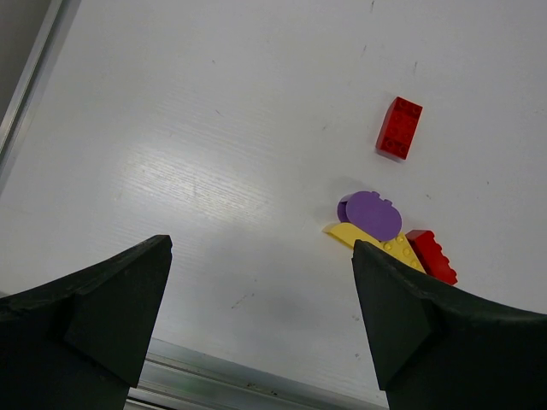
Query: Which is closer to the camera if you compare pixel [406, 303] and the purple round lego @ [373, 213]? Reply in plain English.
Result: Should be pixel [406, 303].
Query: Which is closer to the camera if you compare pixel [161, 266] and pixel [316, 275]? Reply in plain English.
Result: Should be pixel [161, 266].
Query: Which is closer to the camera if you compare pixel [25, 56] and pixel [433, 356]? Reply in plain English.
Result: Should be pixel [433, 356].
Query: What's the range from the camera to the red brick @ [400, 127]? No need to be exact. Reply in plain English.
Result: I'd estimate 0.36 metres.
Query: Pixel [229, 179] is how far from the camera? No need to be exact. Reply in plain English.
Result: Roughly 0.36 metres.
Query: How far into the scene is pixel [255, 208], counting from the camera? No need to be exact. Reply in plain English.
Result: Looks like 0.36 metres.
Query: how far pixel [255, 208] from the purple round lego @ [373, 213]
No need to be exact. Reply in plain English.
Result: Somewhere around 0.12 metres.
